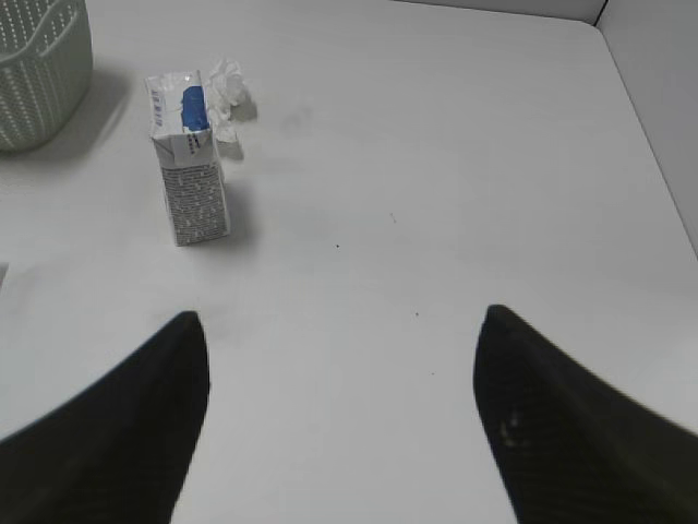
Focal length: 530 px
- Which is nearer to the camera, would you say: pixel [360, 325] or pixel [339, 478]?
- Pixel [339, 478] is nearer.
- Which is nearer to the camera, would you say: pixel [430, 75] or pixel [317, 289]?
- Pixel [317, 289] is nearer.
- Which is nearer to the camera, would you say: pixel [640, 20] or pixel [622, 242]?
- Pixel [622, 242] is nearer.
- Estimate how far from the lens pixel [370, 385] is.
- Pixel [370, 385] sits about 328 mm away.
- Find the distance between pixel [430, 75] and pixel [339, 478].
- About 381 mm.
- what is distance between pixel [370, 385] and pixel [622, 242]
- 230 mm
